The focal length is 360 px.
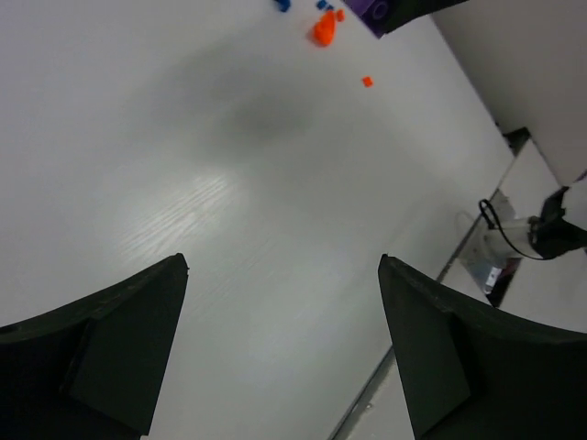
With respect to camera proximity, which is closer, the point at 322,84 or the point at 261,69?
the point at 261,69

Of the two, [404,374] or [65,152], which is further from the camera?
[65,152]

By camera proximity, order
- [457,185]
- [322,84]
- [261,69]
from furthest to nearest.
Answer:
[457,185]
[322,84]
[261,69]

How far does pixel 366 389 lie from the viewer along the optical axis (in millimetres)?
464

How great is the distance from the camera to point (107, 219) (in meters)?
0.354

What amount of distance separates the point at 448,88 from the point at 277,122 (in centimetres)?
40.0

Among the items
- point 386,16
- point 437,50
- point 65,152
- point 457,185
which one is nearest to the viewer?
point 386,16

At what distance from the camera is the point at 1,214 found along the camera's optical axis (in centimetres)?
31.3

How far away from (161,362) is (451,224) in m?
0.581

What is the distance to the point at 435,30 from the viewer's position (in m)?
0.704

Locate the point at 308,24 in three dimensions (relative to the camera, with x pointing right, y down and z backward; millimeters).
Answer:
(18, -295, -537)

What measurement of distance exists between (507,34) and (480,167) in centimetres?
27.0

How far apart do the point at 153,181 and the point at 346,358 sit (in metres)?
0.316

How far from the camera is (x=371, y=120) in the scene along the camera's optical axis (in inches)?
22.22

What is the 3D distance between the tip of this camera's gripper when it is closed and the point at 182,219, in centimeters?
26.8

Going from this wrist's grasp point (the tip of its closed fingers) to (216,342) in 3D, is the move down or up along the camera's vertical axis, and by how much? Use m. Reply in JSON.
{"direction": "down", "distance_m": 0.112}

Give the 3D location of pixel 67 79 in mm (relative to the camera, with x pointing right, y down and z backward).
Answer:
(-232, -143, -360)

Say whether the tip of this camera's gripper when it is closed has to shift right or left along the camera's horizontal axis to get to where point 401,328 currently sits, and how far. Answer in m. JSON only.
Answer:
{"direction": "right", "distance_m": 0.041}

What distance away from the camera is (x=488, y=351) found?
65 mm

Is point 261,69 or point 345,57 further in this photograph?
point 345,57

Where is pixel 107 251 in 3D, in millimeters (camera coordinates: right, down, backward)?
(-184, 30, -348)

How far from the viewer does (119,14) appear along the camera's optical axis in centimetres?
39.8

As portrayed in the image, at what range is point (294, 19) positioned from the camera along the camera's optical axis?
0.527 m

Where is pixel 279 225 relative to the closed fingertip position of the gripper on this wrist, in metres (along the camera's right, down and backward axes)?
(-0.015, -0.013, -0.297)

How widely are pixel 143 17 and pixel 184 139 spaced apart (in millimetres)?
151

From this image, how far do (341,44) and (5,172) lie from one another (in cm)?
47.6

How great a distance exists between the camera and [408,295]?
0.110 metres
